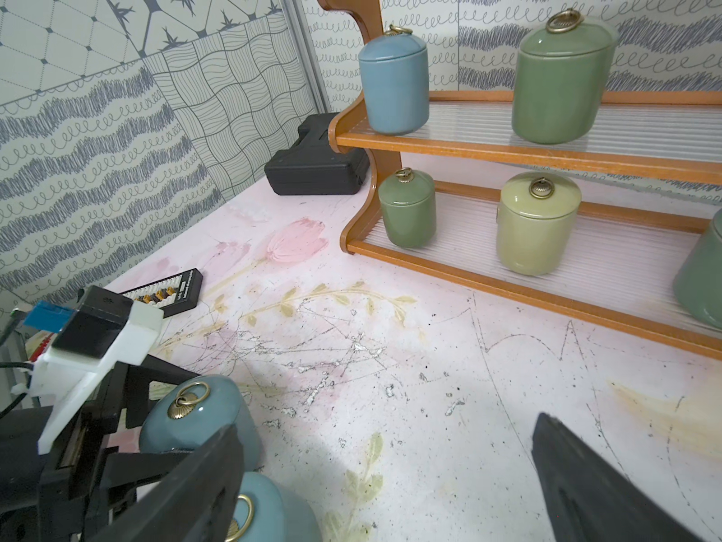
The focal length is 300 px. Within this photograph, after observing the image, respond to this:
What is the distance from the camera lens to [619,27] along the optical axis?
357 mm

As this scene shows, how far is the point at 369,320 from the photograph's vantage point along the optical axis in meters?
0.386

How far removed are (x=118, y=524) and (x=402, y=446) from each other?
0.841 feet

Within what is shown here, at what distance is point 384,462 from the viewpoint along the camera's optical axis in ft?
0.917

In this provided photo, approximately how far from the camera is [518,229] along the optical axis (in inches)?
12.51

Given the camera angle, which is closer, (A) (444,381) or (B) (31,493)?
(B) (31,493)

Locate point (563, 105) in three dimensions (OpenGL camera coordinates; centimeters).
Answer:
(17.5, 13.3, -24.5)

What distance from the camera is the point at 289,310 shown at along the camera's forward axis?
0.430 m

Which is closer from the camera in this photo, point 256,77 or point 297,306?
point 297,306

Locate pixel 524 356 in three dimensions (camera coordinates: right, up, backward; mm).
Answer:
(173, -84, -307)

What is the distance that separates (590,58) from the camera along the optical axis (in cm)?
22.1

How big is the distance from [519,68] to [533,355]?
258 millimetres

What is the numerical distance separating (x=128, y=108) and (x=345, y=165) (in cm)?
37.8

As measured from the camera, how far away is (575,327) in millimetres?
313

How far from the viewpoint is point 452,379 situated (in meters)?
0.311

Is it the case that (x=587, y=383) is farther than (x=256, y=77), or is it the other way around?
(x=256, y=77)

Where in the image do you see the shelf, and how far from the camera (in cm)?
(472, 152), 29.0 cm

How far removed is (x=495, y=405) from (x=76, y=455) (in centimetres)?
31.9
